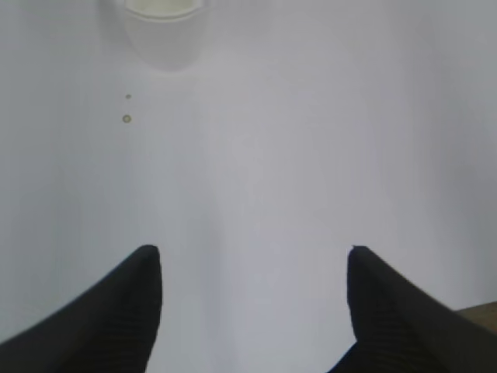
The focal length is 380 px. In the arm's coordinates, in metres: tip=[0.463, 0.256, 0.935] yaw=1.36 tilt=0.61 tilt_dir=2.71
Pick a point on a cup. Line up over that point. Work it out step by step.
Cup: pixel (165, 34)
Spot straight below the gripper: (215, 266)
Error right in the picture ≈ -0.045 m
Error up in the picture ≈ 0.165 m
Picture right, in the arm's axes = (cos(yaw), sin(yaw)) = (cos(1.36), sin(1.36)) = (0.209, 0.978)
Picture up, in the arm's axes = (-sin(yaw), cos(yaw)) = (-0.978, 0.209)
Move = error right × picture right + error up × picture up = -0.045 × (0.209, 0.978) + 0.165 × (-0.978, 0.209) = (-0.171, -0.010) m
Target = tip + move = (0.463, 0.256) + (-0.171, -0.010) = (0.292, 0.246) m
Length of the move = √((-0.171)² + (-0.010)²) = 0.171 m
Lined up before moving (within 0.02 m)? 0.171 ≥ 0.02, so no
